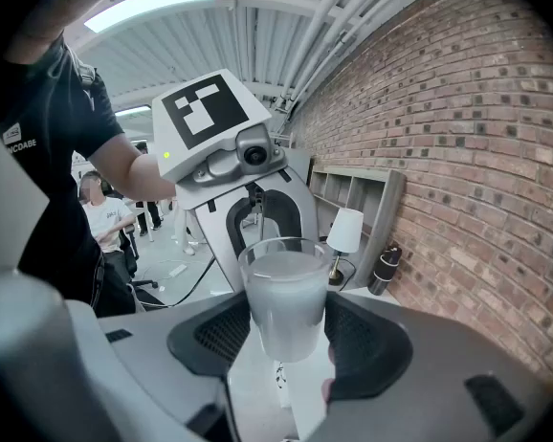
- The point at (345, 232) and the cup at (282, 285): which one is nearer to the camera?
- the cup at (282, 285)
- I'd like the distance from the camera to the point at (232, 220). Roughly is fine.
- roughly 122 mm
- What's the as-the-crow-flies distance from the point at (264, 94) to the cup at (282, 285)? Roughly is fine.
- roughly 3539 mm
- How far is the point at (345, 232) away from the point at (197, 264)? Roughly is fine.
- roughly 1742 mm
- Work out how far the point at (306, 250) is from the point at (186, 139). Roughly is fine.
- roughly 119 mm
